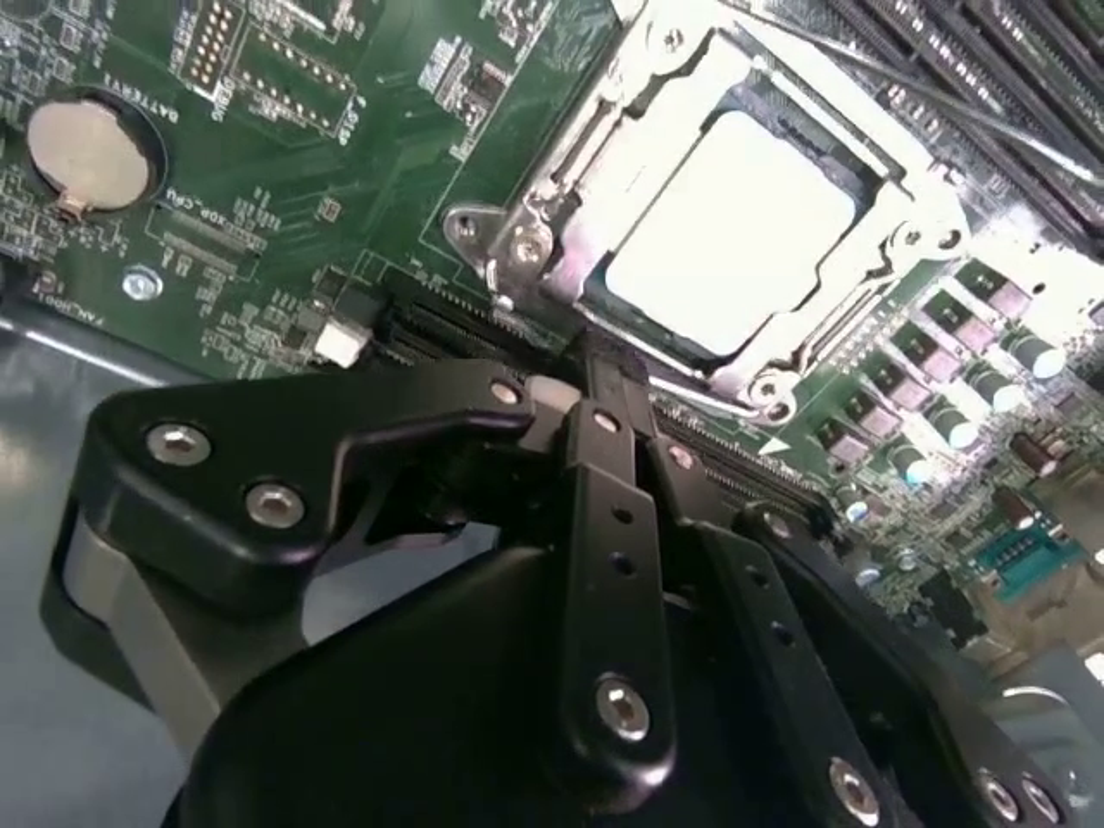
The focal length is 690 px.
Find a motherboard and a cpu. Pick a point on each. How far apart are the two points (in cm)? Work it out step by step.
Motherboard: pixel (399, 156), depth ~ 13.6 cm
Cpu: pixel (727, 233), depth ~ 14.3 cm
Offset in the image plane ~ 6.9 cm
Depth offset = 14.3 - 13.6 = 0.7 cm
Total distance = sqrt(offset in the image plane**2 + depth offset**2) = sqrt(6.9**2 + 0.7**2) = 6.9 cm
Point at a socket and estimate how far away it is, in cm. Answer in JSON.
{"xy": [516, 240], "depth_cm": 14.2}
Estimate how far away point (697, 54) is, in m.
0.124
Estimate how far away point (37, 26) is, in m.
0.118
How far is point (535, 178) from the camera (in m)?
0.136
